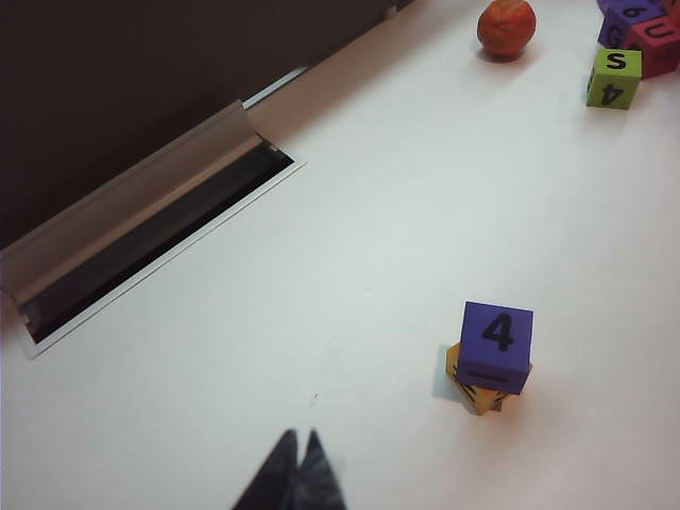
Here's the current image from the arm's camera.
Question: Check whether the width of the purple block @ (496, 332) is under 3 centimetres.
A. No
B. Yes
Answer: A

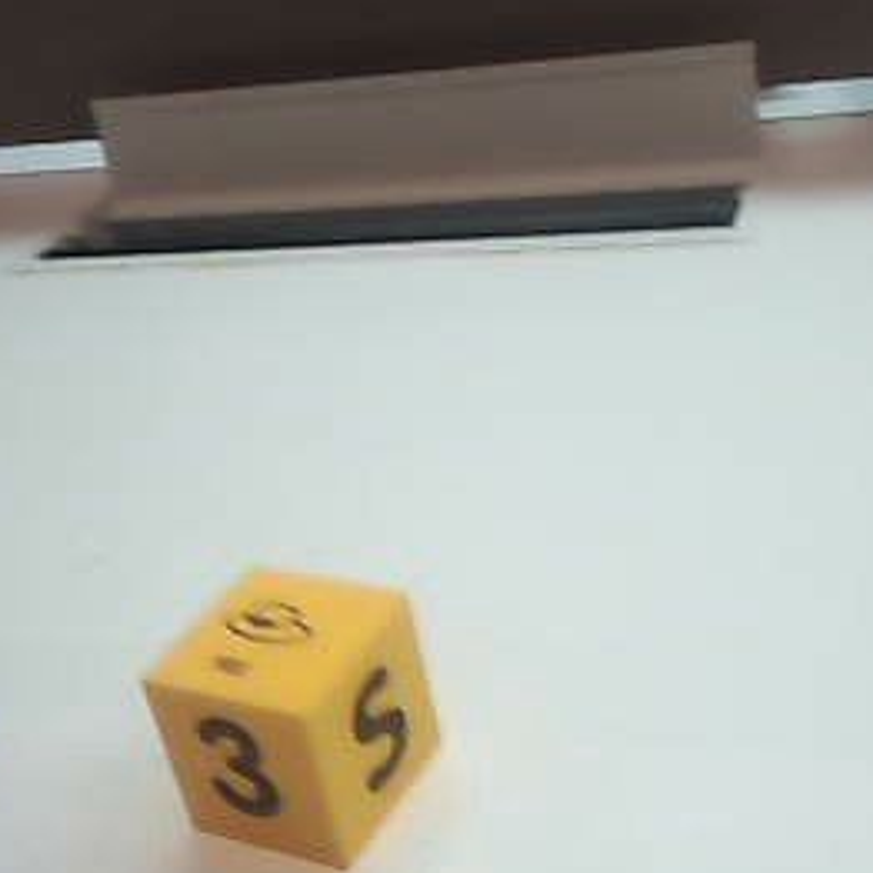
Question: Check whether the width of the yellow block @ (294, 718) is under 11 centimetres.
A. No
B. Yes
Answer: B

